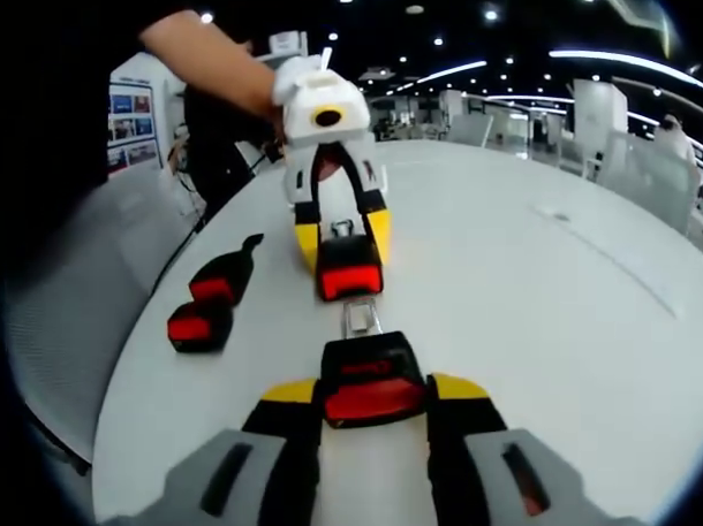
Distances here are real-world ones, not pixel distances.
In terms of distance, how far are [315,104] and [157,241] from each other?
0.34m

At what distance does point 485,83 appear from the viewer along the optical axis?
4.13 m

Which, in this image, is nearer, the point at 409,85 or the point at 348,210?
the point at 348,210

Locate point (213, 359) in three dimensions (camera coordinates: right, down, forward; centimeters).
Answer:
(-10.4, 7.1, 15.1)

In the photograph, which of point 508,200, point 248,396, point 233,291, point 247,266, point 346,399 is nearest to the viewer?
point 346,399

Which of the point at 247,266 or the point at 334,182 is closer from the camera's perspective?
the point at 247,266

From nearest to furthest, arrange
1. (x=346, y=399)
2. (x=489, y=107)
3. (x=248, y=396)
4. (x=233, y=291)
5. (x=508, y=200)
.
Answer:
(x=346, y=399) → (x=248, y=396) → (x=233, y=291) → (x=508, y=200) → (x=489, y=107)

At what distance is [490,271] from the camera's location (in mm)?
199

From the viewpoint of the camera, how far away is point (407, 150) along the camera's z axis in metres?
0.98

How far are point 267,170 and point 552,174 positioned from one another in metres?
1.12

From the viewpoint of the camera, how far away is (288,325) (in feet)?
0.58

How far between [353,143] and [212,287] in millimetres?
177

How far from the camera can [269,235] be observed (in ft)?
1.09

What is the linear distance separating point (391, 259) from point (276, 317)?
12.1cm

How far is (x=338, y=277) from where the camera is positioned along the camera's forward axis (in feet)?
0.58

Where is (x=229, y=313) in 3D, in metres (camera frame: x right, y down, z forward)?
(-0.100, 0.040, 0.179)

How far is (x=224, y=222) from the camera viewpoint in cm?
43.0

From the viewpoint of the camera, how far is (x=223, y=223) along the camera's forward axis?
42.5 centimetres

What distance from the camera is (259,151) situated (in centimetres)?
129.9

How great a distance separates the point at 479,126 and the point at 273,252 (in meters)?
1.49

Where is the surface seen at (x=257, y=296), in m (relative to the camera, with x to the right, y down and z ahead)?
(-0.087, 0.030, 0.212)

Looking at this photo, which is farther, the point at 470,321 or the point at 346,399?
the point at 470,321

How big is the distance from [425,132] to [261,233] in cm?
591.7
